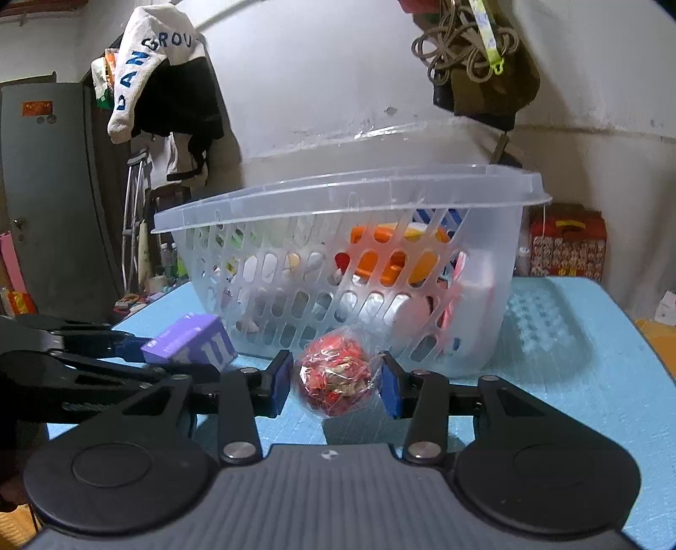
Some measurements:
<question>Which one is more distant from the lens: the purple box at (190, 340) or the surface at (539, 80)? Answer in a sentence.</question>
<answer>Of the purple box at (190, 340) and the surface at (539, 80), the more distant from the viewpoint is the surface at (539, 80).</answer>
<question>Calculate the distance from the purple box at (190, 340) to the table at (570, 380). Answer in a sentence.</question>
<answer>The actual distance between the purple box at (190, 340) and the table at (570, 380) is close to 9.9 inches.</answer>
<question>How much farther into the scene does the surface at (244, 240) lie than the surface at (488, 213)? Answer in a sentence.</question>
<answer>Taking the surface at (488, 213) as the reference, the surface at (244, 240) is farther away by 2.1 inches.</answer>
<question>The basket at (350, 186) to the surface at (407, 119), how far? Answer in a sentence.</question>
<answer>From the basket at (350, 186) to the surface at (407, 119) it is 34.7 inches.</answer>
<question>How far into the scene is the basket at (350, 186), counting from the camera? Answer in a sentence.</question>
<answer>The image puts the basket at (350, 186) at a depth of 5.9 inches.</answer>
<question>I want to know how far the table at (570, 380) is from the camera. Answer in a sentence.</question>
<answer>Seen from the camera, the table at (570, 380) lies at a depth of 6.2 inches.</answer>
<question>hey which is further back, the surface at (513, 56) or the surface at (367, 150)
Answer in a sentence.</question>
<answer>Comparing how far the surface at (513, 56) and the surface at (367, 150) are from the camera, the farther is the surface at (367, 150).</answer>
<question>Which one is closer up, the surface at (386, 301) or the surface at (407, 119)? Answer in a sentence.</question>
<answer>In this photo, of the surface at (386, 301) and the surface at (407, 119), the one closer to the camera is the surface at (386, 301).</answer>
